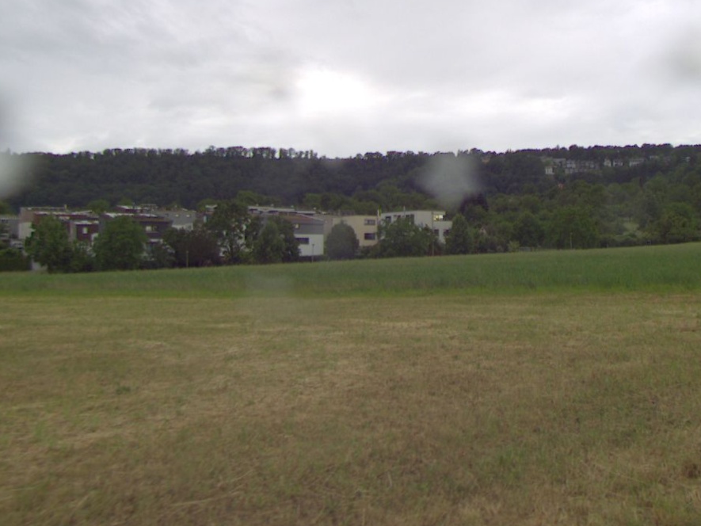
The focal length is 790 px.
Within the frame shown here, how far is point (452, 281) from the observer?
72.9ft

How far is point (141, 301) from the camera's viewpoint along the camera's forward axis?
20995 mm

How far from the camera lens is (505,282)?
2149 centimetres

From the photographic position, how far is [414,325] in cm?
1286

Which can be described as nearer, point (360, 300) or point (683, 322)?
point (683, 322)

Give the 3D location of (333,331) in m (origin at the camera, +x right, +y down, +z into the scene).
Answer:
(-0.26, 1.04, 12.45)

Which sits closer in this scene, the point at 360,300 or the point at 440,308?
the point at 440,308

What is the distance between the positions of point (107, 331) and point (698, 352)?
30.2 feet

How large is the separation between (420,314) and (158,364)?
261 inches

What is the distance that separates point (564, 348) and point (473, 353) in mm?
1146

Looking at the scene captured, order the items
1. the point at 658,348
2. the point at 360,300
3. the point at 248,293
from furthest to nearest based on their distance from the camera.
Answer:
the point at 248,293, the point at 360,300, the point at 658,348

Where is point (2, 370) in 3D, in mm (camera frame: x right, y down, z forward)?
(-4049, 1193, 9322)

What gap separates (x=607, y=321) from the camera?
12406 millimetres

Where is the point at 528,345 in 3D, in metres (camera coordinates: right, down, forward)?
(2.27, 1.01, 10.00)

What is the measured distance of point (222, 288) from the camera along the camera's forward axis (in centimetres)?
2448

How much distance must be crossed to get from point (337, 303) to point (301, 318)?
396 cm

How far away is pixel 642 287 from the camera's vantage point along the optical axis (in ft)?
61.2

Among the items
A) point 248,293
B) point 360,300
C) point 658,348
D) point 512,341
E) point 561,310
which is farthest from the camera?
point 248,293

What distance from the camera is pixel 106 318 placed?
629 inches

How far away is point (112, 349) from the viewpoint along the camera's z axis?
430 inches

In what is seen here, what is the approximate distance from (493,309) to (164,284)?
1390 centimetres

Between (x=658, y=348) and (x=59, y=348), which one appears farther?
(x=59, y=348)

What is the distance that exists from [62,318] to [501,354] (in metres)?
10.5
